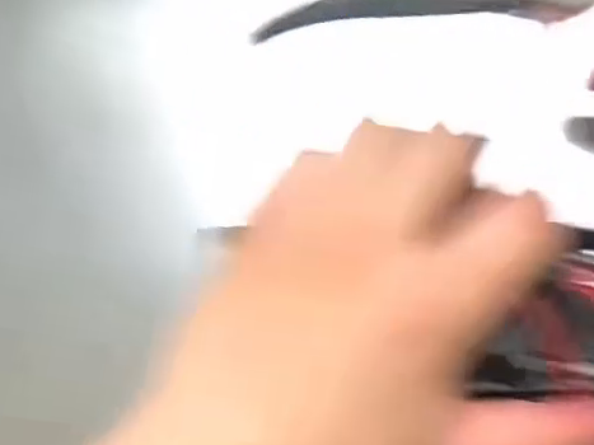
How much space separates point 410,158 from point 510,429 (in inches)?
3.49

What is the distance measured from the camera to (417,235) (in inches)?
8.43

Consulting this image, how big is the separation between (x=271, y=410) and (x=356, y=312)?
0.121ft

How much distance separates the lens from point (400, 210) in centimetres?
21.5

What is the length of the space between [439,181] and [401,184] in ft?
0.04

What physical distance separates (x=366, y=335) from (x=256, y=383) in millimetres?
34

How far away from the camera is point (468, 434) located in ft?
0.72

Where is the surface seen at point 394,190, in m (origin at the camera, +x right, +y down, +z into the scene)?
(0.029, -0.009, 0.215)

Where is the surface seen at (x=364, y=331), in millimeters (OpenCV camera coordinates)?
(20, 31, 214)

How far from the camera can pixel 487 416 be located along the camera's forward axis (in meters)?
0.22

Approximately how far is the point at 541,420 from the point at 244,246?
10.6 centimetres

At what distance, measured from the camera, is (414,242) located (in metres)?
0.21

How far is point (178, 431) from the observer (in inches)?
8.42

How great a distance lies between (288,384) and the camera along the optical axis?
21.2 centimetres

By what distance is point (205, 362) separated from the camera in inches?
8.48

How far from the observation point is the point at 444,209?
0.701 feet

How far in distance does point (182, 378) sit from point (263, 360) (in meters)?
0.02

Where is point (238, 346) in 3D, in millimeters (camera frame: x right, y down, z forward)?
(-16, 36, 215)
